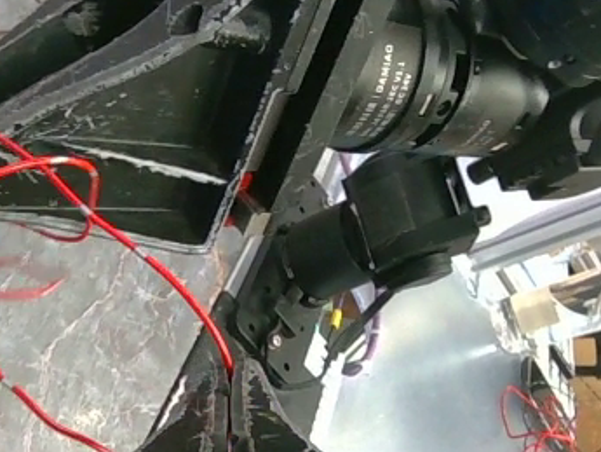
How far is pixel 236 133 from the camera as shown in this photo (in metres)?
0.18

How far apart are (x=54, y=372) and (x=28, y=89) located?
0.667 ft

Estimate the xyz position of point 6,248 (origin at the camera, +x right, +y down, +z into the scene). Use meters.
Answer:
(-0.149, 0.011, 0.334)

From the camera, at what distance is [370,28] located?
17.6 cm

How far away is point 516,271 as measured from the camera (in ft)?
2.84

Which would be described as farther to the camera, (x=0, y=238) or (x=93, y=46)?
(x=0, y=238)

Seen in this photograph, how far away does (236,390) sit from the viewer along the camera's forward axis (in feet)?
0.39

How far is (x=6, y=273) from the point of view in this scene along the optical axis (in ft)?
1.08

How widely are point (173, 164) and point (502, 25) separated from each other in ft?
0.37

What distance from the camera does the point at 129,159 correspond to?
6.85 inches

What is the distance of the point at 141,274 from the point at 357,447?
22.6 cm

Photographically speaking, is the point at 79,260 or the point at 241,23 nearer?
the point at 241,23

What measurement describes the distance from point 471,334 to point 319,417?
0.33 metres

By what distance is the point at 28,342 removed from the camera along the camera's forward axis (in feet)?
1.06

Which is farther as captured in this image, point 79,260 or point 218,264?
point 218,264

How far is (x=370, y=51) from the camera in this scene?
182 millimetres

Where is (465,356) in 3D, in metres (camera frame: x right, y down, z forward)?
(0.175, 0.140, 0.734)
